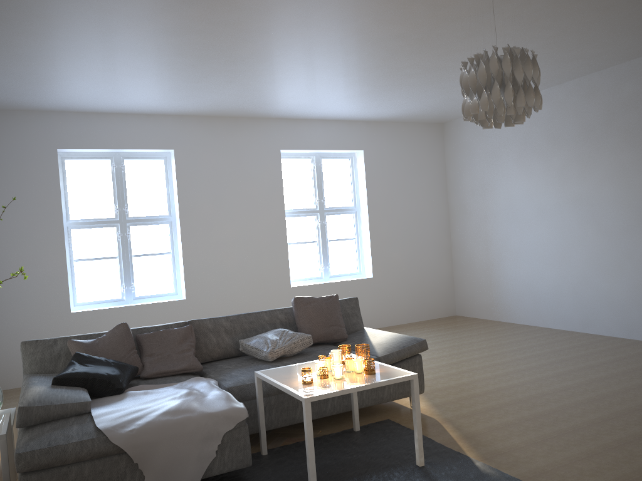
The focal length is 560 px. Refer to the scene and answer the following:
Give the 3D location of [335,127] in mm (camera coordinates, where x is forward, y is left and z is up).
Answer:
(7247, -184, 1590)

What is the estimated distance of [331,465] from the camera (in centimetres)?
310

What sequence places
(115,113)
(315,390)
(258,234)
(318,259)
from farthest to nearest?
(318,259) > (258,234) > (115,113) > (315,390)

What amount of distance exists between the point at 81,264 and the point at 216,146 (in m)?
2.01

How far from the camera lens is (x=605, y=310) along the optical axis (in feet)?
19.5

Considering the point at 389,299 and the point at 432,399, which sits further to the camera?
the point at 389,299

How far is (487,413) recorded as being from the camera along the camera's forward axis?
3766 mm

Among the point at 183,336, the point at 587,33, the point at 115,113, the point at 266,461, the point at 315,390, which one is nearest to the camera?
the point at 315,390

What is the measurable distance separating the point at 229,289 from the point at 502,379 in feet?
10.9

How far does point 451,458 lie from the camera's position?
3061 mm

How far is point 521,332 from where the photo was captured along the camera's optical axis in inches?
255

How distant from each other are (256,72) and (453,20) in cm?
179

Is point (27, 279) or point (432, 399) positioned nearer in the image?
point (432, 399)

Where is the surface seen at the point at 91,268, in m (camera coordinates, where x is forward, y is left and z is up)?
(6.14, 2.54, -0.22)

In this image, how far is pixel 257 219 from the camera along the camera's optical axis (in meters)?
6.75

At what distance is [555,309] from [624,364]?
5.93ft

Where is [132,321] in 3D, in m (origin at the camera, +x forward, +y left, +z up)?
(6.08, 2.06, -0.79)

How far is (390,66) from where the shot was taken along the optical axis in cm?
506

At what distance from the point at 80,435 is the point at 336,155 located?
18.0 ft

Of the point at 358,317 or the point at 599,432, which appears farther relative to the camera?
the point at 358,317

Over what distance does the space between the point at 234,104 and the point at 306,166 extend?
157 centimetres

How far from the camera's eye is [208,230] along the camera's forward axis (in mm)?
6474

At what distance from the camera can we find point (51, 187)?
5.74 meters
